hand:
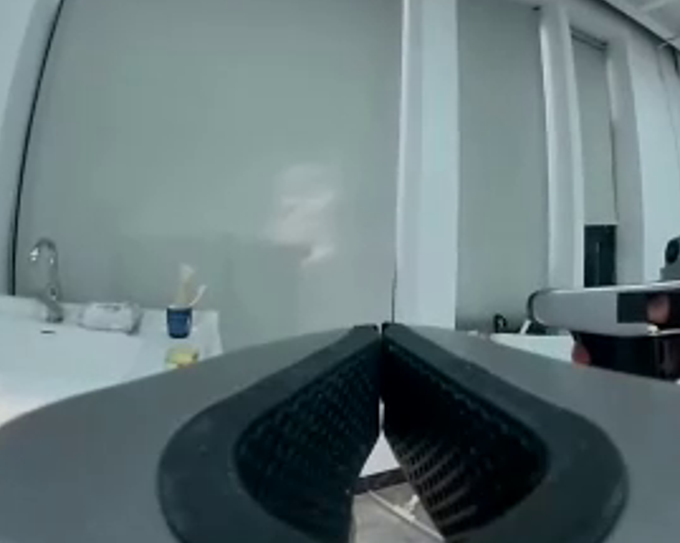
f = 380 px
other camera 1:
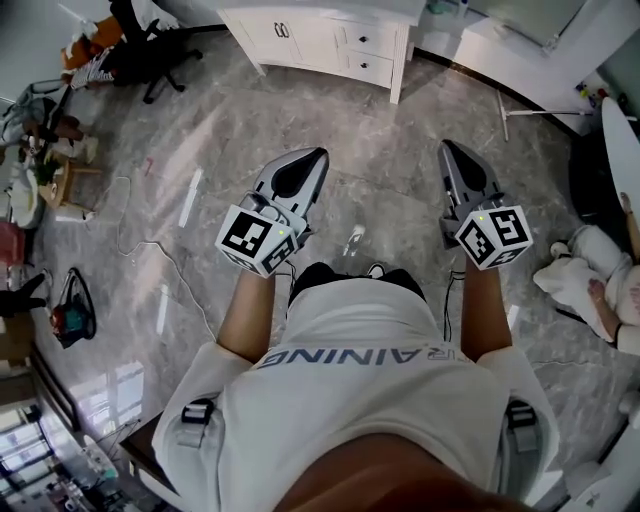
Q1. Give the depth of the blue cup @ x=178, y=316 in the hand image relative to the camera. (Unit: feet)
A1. 3.8 feet

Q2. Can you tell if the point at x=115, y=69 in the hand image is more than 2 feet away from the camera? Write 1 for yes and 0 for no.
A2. 1

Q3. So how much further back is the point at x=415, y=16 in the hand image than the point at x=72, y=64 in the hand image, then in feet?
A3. 1.1 feet

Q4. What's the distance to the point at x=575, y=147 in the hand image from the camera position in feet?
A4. 5.9 feet

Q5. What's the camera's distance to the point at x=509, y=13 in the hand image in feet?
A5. 5.6 feet

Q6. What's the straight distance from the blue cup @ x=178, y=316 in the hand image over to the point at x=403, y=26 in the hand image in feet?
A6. 5.1 feet

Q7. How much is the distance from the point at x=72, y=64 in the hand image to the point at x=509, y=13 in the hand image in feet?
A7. 7.3 feet

